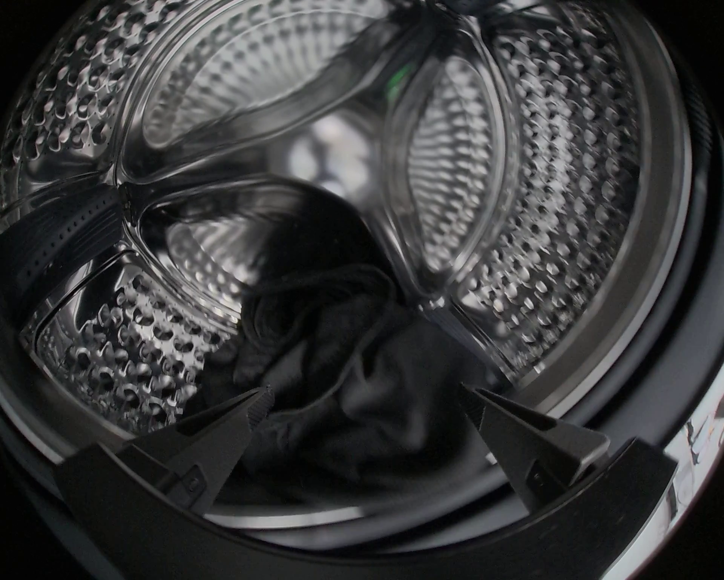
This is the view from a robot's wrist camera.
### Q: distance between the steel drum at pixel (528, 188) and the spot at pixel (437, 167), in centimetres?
~14.0 centimetres

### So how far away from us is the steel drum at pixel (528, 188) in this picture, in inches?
~7.7 inches

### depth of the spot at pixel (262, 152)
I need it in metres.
~0.136 metres

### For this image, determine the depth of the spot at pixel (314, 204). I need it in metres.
~0.176 metres

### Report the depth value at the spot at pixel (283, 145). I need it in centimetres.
~13.6 centimetres

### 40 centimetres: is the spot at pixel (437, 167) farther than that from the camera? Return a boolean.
false

